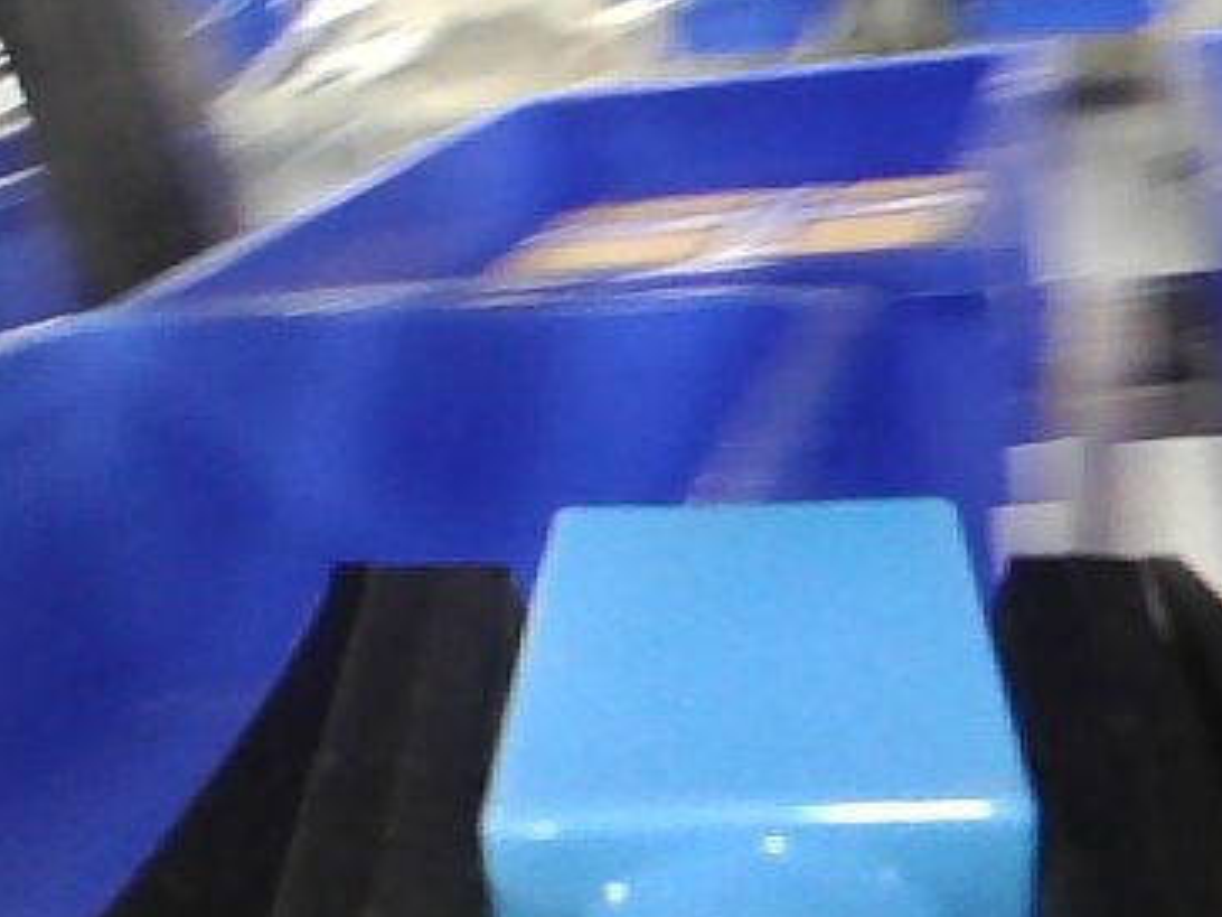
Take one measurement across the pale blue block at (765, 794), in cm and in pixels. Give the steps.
Actual span ≈ 2.7 cm
Opposite edges: (491, 794), (1028, 794)
Apparent span = 1028 - 491 = 537 px
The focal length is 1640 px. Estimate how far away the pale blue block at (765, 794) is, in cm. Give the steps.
Depth = focal length × actual span / apparent span = 1640 × 2.7 / 537 = 8.2 cm
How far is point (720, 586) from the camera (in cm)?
9.9
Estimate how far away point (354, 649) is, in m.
0.095
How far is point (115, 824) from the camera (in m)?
0.560
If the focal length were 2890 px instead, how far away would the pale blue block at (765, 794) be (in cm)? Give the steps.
Depth = focal length × actual span / apparent span = 2890 × 2.7 / 537 = 14.5 cm
